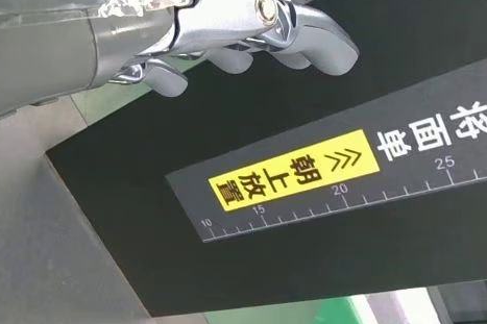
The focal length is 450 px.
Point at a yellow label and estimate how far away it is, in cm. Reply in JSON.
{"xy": [338, 159], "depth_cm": 18.6}
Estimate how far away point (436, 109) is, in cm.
15.8
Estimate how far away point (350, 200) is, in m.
0.19
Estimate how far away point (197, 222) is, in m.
0.24
